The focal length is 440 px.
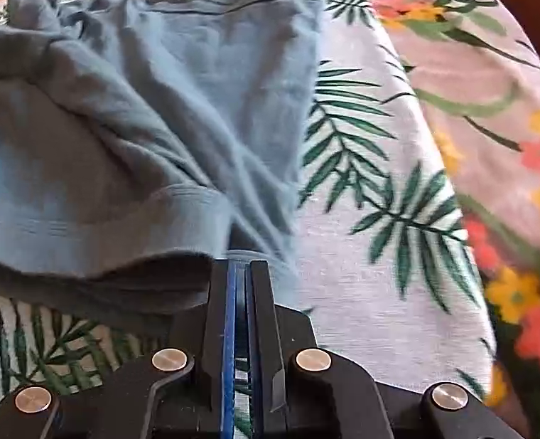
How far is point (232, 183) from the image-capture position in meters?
0.21

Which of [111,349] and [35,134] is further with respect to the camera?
[35,134]

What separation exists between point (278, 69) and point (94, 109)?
123mm

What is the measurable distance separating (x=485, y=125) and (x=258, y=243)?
0.55m

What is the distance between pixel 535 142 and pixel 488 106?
0.10m

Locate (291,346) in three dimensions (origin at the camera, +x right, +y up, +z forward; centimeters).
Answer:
(0.5, -2.6, 8.9)

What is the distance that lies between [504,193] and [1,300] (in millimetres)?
562

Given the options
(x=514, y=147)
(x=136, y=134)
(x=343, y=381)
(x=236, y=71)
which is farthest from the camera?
(x=514, y=147)

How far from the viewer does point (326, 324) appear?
0.18 meters

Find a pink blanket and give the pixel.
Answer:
(526,134)

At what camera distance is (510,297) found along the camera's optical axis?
1.468ft

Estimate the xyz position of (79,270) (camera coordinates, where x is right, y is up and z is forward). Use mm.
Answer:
(-80, -23, 173)

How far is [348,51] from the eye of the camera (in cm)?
30.2

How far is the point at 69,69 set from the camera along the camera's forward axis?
0.747 feet

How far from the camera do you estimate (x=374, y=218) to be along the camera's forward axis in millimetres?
210

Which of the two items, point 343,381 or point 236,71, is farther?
point 236,71

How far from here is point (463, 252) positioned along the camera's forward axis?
196mm

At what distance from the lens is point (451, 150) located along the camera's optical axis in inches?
22.80
